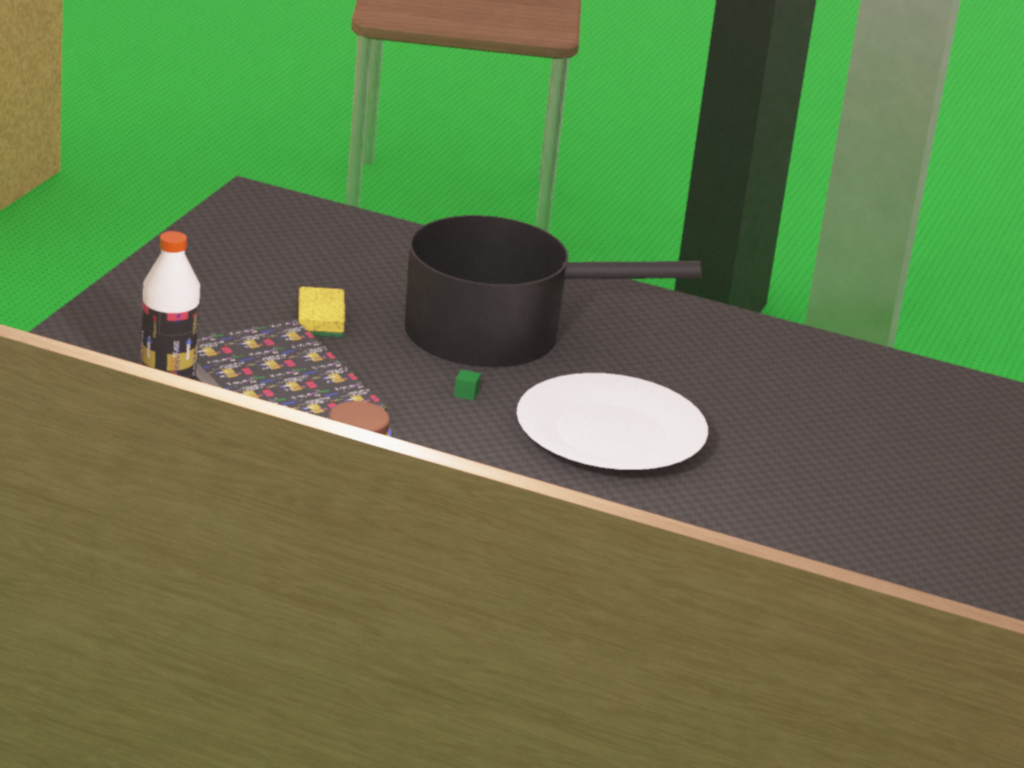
Quick one: depth of the plate near [612, 421]? Give it in metres.
Around 3.04 m.
Work out whether the surface at [457, 206] or the bottle near [171, 311] is the more distant one.
The surface at [457, 206], by depth.
Tell me how far into the scene the surface at [146, 355] sits, measured from the camera. Give it in metres.
About 2.97 m.
Depth of the book near [279, 368] from the viewer? Give it in metres.
That's 3.04 m.
is the sponge near [322, 311] closer than 5 m to the camera
Return a boolean.
true
Which is at less depth: the surface at [152, 194] or the surface at [91, 706]?
That would be the surface at [91, 706].
